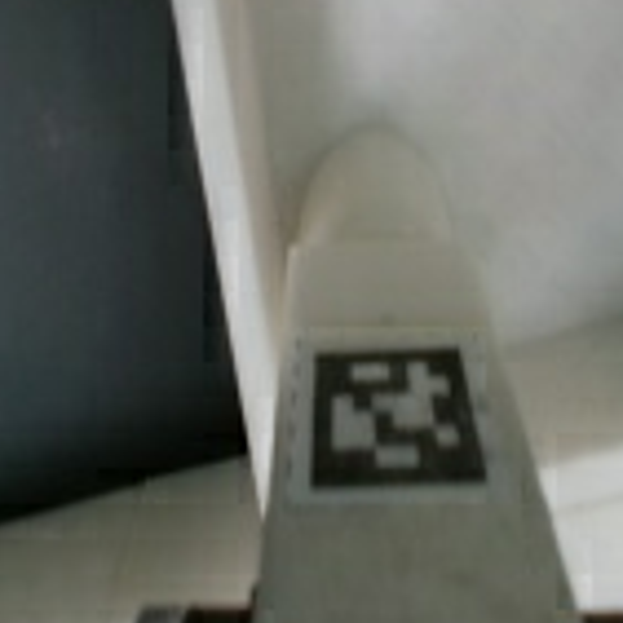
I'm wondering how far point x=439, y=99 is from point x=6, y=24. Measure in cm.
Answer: 9
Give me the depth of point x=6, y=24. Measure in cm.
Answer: 14
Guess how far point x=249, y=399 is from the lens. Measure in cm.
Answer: 13
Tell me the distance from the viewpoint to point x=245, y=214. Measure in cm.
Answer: 12
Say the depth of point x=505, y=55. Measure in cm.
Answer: 14
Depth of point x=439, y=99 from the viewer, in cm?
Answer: 14
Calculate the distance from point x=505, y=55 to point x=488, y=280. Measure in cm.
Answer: 3
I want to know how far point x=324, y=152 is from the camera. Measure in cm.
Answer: 15
